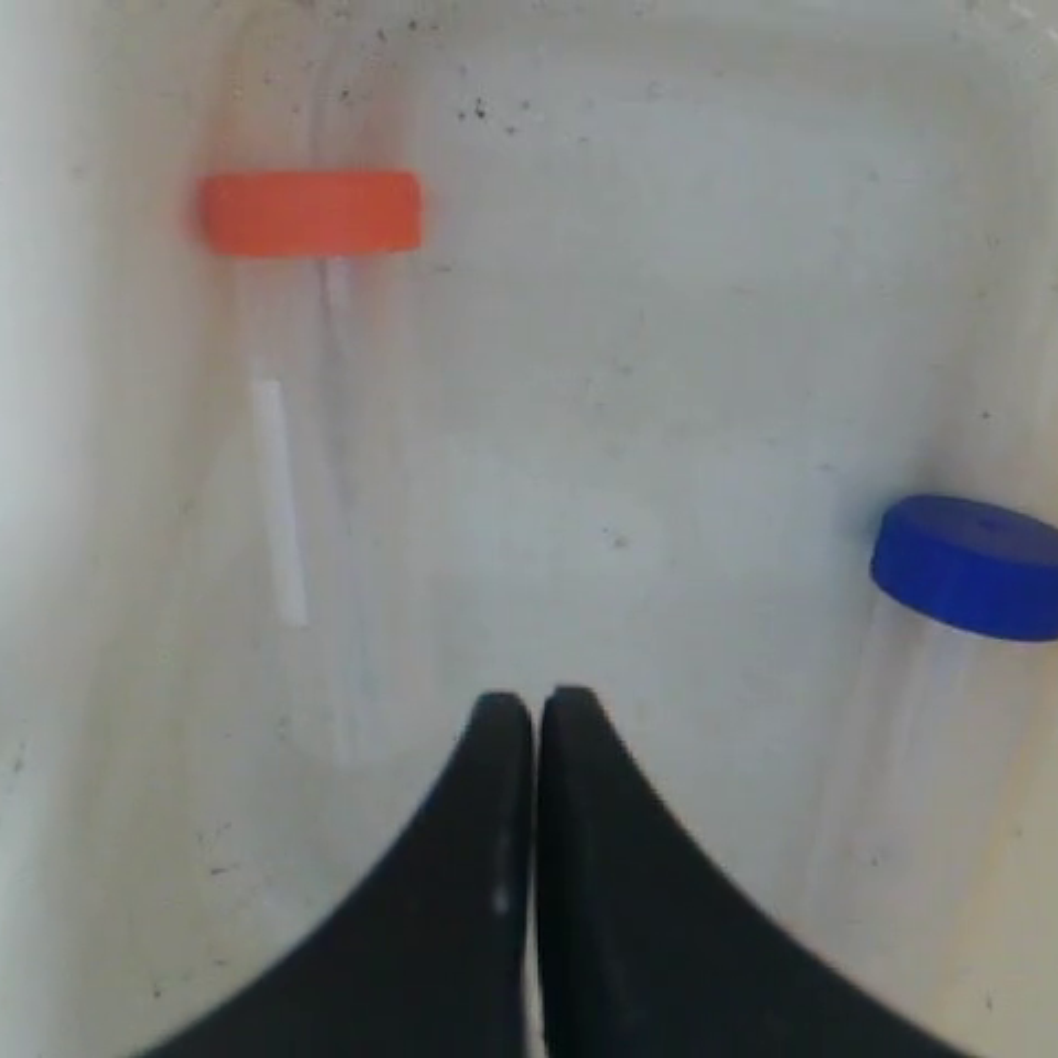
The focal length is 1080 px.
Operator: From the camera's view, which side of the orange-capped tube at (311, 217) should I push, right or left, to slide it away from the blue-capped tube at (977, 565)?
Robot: Right.
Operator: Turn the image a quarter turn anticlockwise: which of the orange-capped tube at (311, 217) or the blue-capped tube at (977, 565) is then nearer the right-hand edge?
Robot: The blue-capped tube.
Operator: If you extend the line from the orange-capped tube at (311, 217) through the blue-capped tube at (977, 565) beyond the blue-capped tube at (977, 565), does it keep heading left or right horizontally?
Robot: Right.
